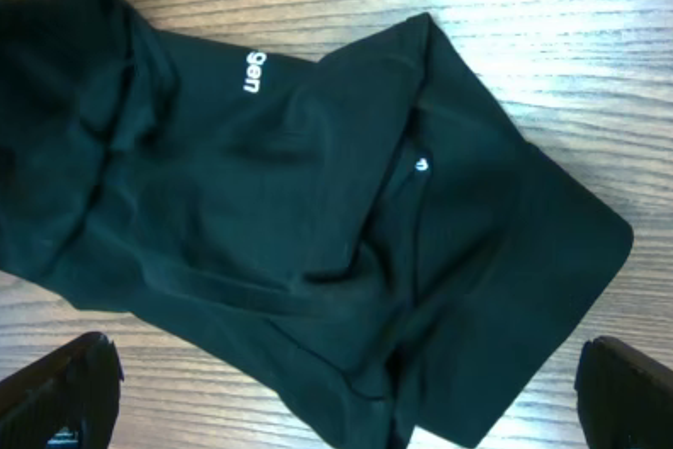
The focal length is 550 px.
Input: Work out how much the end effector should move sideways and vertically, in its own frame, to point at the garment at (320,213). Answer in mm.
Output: 15 millimetres left, 77 millimetres down
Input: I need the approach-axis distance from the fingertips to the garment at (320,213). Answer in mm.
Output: ~187 millimetres
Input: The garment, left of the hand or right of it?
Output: left
